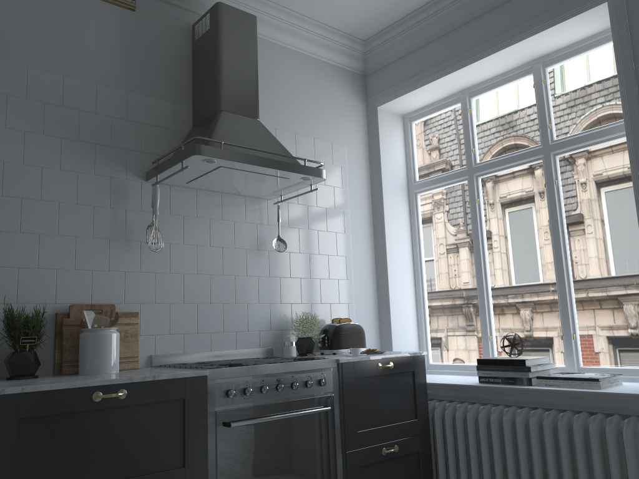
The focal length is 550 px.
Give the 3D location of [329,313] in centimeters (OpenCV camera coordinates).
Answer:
(7, 50, 376)

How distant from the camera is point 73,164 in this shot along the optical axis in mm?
2812

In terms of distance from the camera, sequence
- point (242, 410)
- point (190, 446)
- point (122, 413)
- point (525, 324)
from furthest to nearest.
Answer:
point (525, 324)
point (242, 410)
point (190, 446)
point (122, 413)

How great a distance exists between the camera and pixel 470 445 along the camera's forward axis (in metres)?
3.13

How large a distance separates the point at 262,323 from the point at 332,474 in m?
0.99

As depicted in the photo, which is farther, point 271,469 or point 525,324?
point 525,324

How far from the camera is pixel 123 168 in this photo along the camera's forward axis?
2.98 metres

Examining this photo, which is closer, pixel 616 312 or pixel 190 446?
pixel 190 446

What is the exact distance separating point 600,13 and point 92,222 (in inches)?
118

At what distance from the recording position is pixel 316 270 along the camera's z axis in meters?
3.74

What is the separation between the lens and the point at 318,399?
2.82 metres

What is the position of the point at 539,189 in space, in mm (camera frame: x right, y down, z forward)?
(1418, -324, 3567)

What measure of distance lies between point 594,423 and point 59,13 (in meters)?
3.38

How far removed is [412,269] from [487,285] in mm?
638

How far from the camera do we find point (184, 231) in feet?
10.3

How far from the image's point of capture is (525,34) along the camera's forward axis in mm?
3334

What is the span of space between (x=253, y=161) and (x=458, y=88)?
191 centimetres

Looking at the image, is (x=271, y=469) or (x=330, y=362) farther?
(x=330, y=362)

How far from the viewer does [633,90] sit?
283 centimetres

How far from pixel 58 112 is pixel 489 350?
2972mm

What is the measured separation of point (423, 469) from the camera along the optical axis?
323cm

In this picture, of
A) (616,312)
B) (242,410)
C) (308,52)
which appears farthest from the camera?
(308,52)

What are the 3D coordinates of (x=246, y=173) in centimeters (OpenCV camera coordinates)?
(-39, -35, 297)
